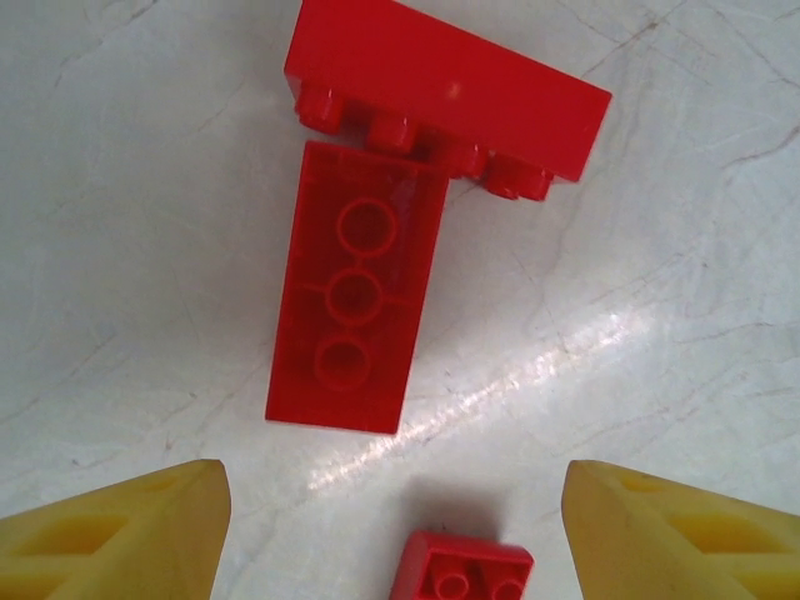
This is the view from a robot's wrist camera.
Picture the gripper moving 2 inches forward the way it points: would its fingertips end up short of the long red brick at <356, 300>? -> no
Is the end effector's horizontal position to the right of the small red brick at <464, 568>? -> no
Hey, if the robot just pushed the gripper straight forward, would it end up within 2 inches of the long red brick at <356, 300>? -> yes
